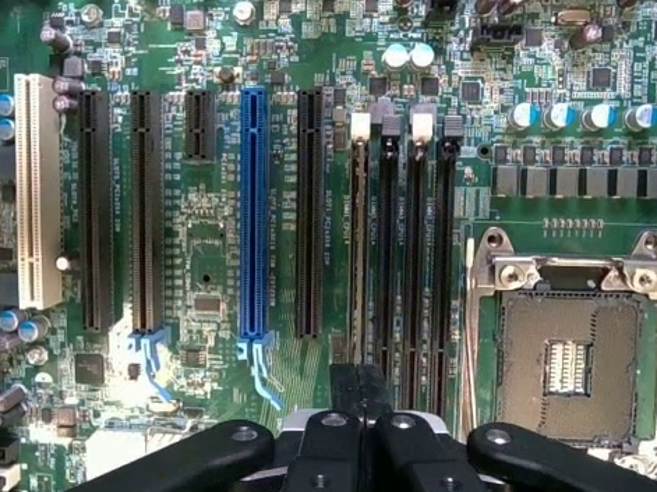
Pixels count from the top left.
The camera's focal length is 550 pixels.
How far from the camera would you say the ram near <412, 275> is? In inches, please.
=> 8
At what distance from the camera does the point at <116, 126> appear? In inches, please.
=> 8
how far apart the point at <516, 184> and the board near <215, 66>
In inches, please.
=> 5
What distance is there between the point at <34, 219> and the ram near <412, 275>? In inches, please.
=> 5
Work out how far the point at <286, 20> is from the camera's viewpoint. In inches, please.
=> 8
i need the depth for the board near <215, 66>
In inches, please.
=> 8
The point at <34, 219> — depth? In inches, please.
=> 8
